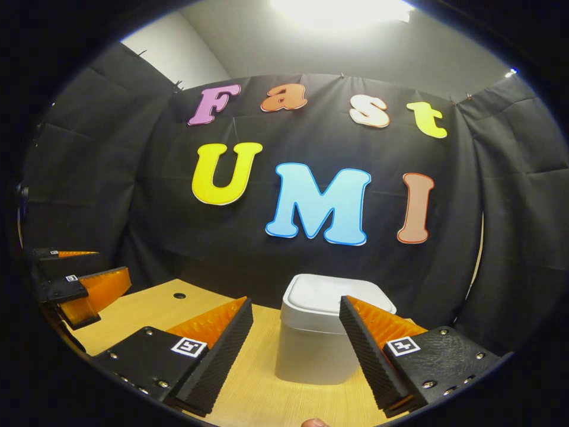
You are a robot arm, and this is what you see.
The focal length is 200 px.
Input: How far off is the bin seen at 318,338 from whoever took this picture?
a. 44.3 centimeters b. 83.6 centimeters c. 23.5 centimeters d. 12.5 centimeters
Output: c.
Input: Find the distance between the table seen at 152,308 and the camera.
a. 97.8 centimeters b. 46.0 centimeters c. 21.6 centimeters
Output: b.
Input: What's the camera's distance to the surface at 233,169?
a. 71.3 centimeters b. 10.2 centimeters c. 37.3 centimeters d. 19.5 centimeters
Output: a.
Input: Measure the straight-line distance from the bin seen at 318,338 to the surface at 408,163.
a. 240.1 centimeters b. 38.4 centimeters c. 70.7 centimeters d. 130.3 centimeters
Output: c.
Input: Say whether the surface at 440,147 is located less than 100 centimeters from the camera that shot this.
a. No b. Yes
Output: b.
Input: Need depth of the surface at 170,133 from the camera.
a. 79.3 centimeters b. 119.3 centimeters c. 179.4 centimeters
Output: a.
